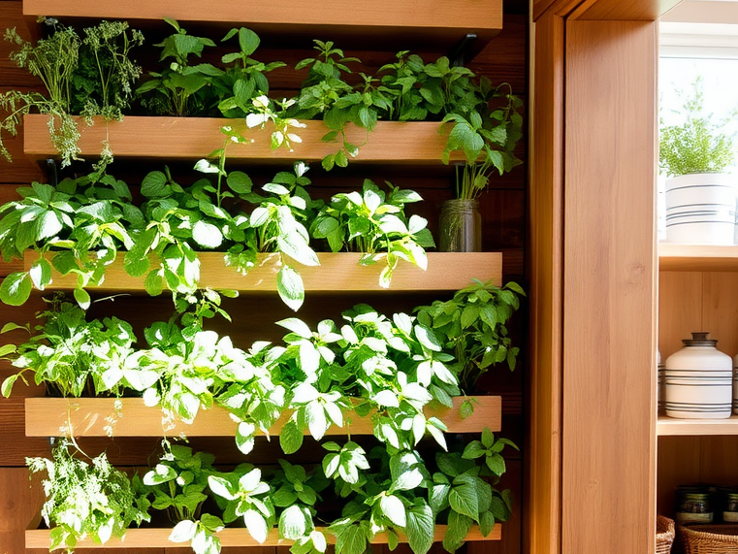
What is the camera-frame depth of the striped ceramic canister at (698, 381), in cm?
246.9
